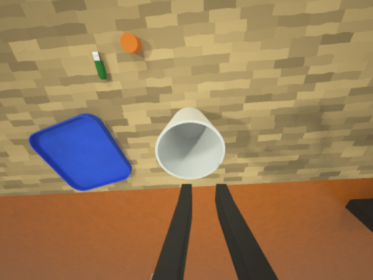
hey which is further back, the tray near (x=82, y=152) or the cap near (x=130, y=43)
the tray
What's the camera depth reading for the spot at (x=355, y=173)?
33.4 cm
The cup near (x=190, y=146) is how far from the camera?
26.6 cm
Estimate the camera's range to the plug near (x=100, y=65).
22.3 cm
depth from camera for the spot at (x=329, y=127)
28.1 cm
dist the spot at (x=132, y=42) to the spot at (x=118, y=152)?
19.6 cm
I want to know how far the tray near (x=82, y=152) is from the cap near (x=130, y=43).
24.1 cm
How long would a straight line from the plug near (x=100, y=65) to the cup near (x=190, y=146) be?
19.2 cm
